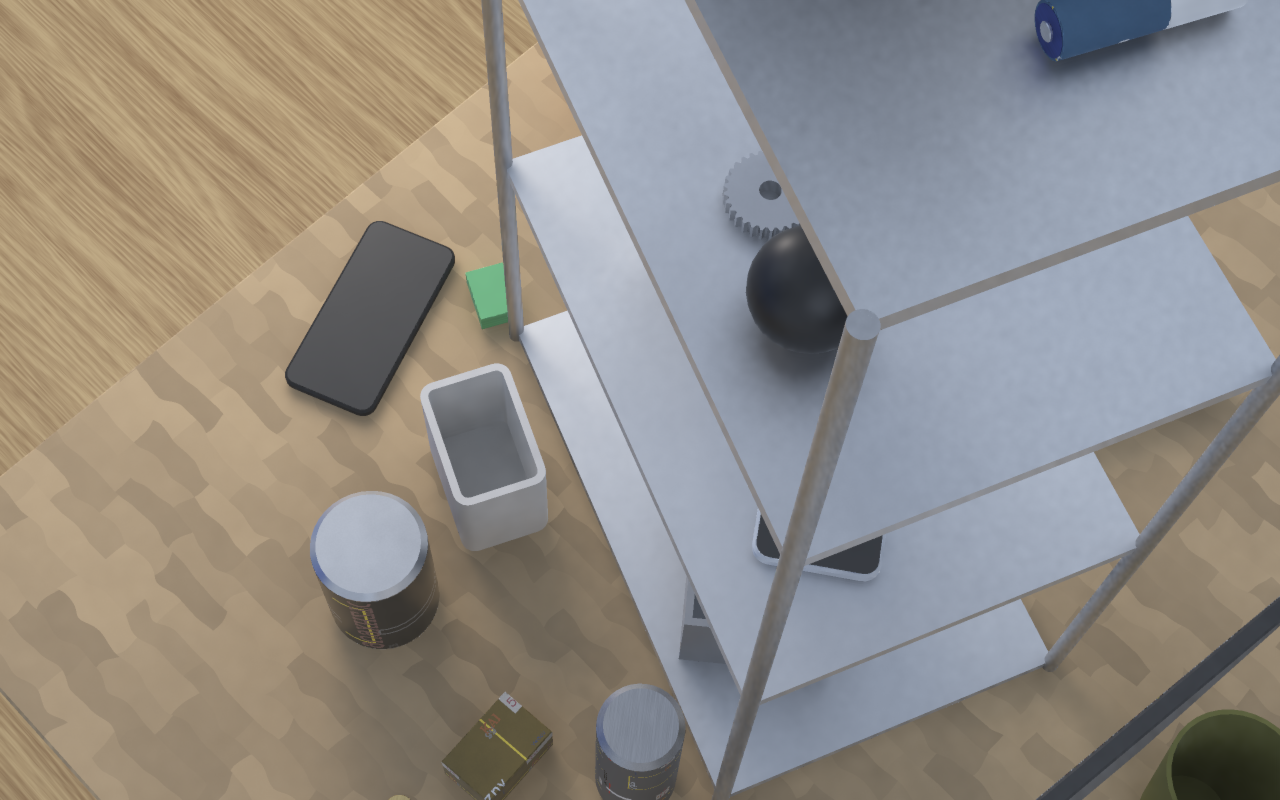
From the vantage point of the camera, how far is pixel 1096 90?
0.627 m

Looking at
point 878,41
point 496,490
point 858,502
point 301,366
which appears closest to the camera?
point 878,41

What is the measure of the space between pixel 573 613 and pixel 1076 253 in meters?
0.714

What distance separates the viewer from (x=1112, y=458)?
4.356 ft

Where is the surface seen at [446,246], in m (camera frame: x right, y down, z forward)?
(-0.143, -0.113, 1.377)

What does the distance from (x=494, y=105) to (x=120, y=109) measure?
1493mm

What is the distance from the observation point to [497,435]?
1.319 metres

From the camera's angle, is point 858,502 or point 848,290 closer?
point 848,290

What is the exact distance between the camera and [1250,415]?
0.874 metres

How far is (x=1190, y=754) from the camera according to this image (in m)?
1.196

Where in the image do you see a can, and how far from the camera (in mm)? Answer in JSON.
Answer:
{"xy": [375, 569], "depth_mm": 1163}

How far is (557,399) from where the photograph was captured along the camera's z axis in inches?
52.15

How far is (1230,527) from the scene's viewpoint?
1308mm

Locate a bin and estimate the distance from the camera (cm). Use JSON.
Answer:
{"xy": [486, 456], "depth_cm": 131.2}

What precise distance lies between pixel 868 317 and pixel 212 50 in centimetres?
203.4

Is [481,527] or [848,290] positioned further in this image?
[481,527]

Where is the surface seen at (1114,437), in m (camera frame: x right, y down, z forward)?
(0.210, 0.017, 0.825)

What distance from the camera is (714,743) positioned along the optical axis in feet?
4.020

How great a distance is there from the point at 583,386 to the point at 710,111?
464mm
